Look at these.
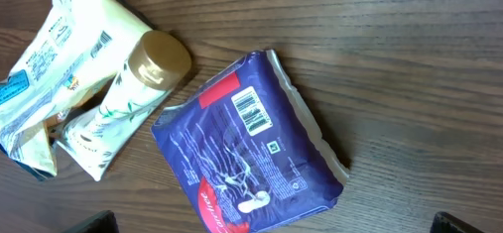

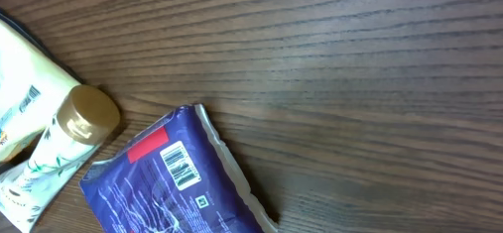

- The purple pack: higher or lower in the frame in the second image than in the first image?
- Lower
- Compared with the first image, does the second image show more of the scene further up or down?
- Up
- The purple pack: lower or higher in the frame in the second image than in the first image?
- Lower
